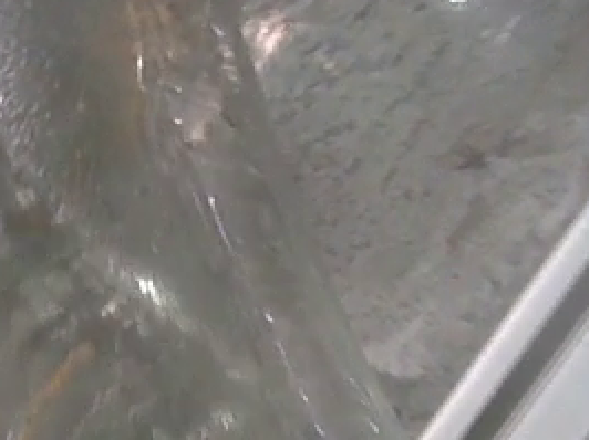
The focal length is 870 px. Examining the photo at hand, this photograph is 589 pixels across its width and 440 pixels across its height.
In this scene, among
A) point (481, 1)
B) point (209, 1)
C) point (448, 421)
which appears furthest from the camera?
point (448, 421)

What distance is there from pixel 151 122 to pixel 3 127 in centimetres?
2.1

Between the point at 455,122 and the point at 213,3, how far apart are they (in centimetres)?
4.7

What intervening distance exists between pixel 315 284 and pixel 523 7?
5.7 cm

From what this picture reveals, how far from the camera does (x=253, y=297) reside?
0.141 meters

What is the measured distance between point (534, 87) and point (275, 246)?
53 mm

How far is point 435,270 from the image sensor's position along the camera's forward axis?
0.155 metres

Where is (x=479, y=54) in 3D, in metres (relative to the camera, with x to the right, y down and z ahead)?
(0.030, -0.027, 0.148)

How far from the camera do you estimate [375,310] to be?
15.2 cm

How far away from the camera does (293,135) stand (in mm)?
136

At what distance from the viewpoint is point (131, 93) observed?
124 mm

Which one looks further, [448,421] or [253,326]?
[448,421]

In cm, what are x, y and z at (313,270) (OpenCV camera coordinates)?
(0.3, 0.9, 14.4)

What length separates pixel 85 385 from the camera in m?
0.131

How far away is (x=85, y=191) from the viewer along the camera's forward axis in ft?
0.407

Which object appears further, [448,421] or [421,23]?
[448,421]

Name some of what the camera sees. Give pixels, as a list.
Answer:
- clear bottle [149,423]

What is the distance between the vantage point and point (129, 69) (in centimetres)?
12.3
